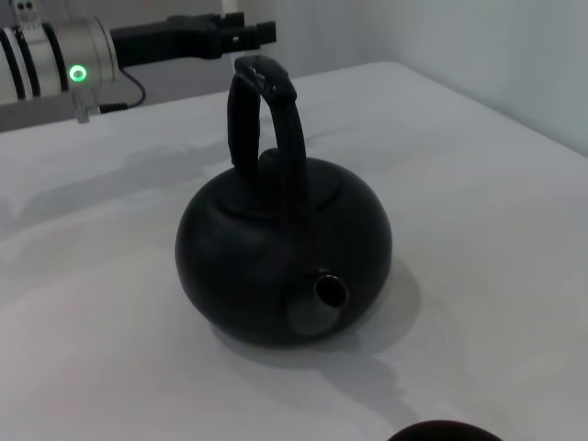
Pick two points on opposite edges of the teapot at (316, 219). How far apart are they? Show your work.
True size ≈ 11.6 cm
Opposite edges: (208, 183), (392, 245)
Size in pixels = √((392 − 208)² + (245 − 183)²) = 194 px
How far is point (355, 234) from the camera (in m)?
0.30
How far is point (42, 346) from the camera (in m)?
0.35
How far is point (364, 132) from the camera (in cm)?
58.4
